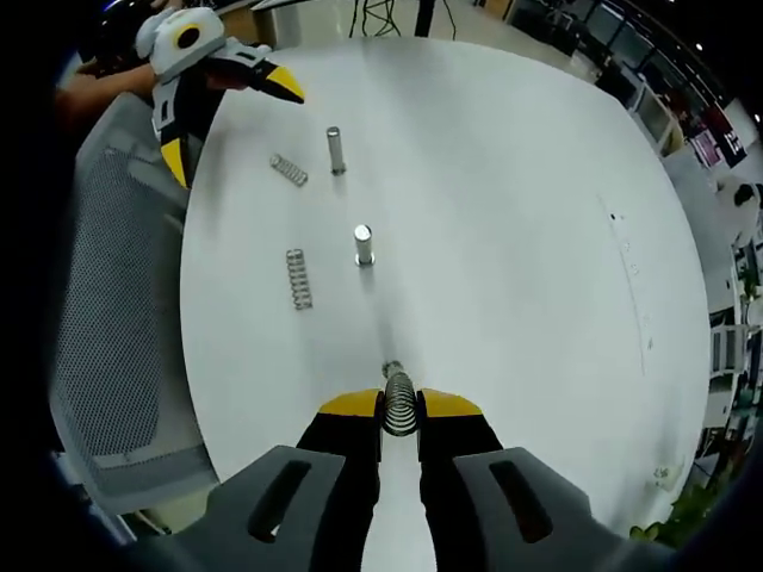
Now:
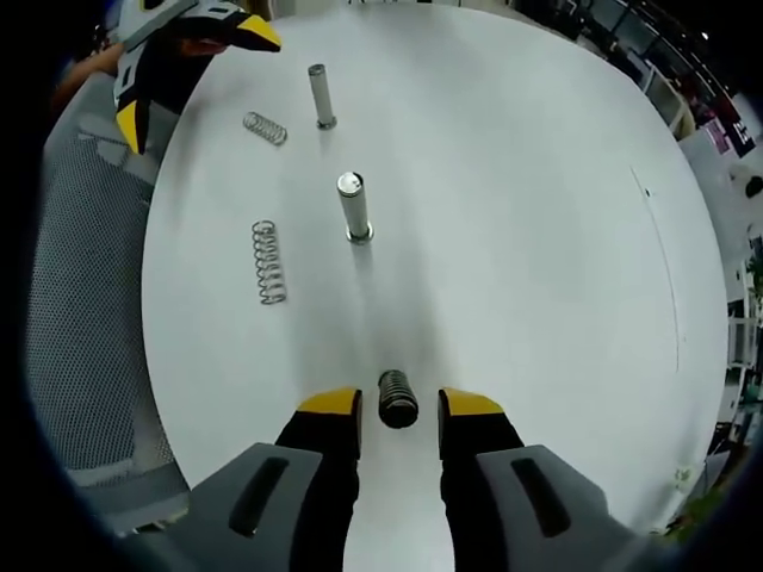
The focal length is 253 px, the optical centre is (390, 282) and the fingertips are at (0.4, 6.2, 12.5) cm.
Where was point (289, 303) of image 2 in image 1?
[313, 311]
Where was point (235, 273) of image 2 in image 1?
[264, 290]
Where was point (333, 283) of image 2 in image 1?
[344, 298]
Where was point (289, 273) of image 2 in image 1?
[313, 289]
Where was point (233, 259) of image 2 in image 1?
[262, 278]
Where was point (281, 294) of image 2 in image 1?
[308, 303]
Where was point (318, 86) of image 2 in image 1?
[334, 144]
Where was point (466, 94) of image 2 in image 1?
[452, 138]
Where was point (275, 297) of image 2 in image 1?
[304, 304]
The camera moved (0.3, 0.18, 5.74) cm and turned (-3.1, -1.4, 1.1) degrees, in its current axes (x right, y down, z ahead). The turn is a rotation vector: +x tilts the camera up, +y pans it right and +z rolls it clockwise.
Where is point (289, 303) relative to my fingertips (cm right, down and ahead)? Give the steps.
Match in image 1: (313, 311)
Lens distortion: small
With the camera's turn undone = (313, 311) rotated by (3.1, 1.4, -1.1) degrees = (320, 298)
Disparity in x = 320 - 289 = 31 px
Pixels from centre = 320 - 390 = -70 px
Depth = (focal length * move right - pixels from centre * move ahead) / disparity = (253 * 0.3 - (-70) * 5.74) / 31 = (75.9 - (-401.8)) / 31 = 477.7 / 31 = 15.4 cm
Right of the camera ≈ -6.6 cm
Down from the camera ≈ 1.3 cm
Offset = (right, down, depth) - fingertips = (-6.6, 1.3, 15.4) - (0.4, 6.2, 12.5) = (-7.0, -4.9, 2.9) cm
If I closed now, would that point be between the fingertips? no
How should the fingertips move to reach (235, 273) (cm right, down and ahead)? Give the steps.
Match in image 1: (264, 290)
Lens distortion: too large to triangulate
Depth ≈ 14.8 cm
Right of the camera ≈ -10.5 cm
Down from the camera ≈ -0.6 cm
Offset = (right, down, depth) - fingertips = (-10.5, -0.6, 14.8) - (0.4, 6.2, 12.5) = (-10.9, -6.8, 2.3) cm
If I closed now, would that point be between the fingertips? no
